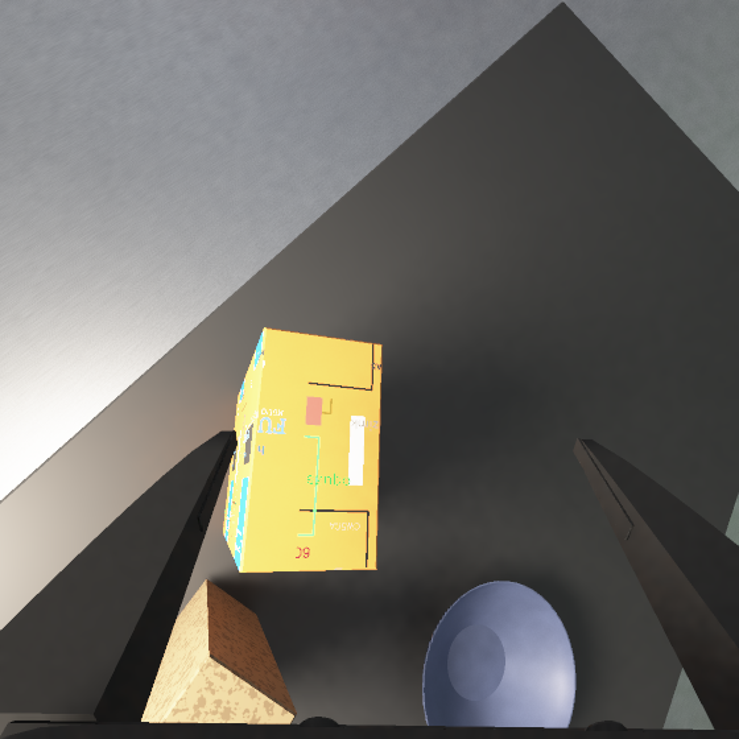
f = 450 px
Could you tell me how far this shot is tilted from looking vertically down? 24°
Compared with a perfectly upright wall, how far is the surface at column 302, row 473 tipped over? 90°
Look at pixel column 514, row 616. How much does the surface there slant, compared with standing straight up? 52°
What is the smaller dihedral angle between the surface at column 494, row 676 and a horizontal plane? 0°
